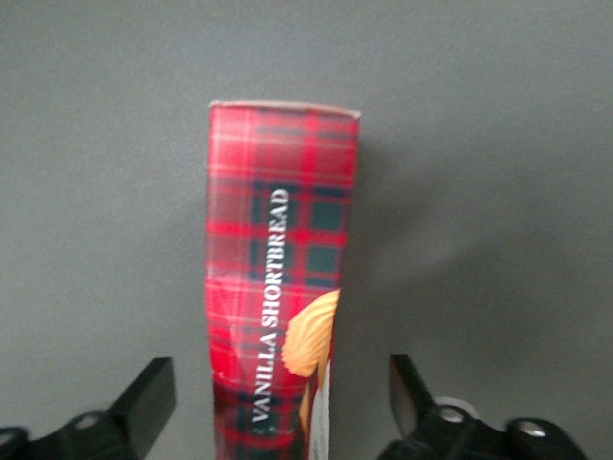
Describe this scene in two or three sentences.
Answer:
A red tartan box of vanilla shortbread is seen against a plain grey surface, with its lower end cut off by the bottom of the picture. The two black fingers of a gripper reach in from the lower corners, one on each side of the box. A soft shadow falls to the right of the box.
The spot at (103, 453) closer than the spot at (210, 99)? (Y/N)
Answer:
Y
quick check: the spot at (458, 350) or the box at (274, 291) closer to cam? Answer in a sentence.
Answer:
Of the spot at (458, 350) and the box at (274, 291), the camera is closer to the box at (274, 291).
Out of the spot at (173, 158) and the spot at (300, 326), which one is the farther away? Answer in a sentence.
Answer:
Seen from the camera, of the spot at (173, 158) and the spot at (300, 326) the further one is the spot at (173, 158).
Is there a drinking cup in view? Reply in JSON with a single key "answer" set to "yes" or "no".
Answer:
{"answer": "no"}
The spot at (103, 438) is how far from the camera? Tell me briefly.
Answer:
The spot at (103, 438) sits 96 mm from the camera.
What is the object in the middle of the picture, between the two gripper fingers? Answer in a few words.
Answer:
A box of vanilla shortbread
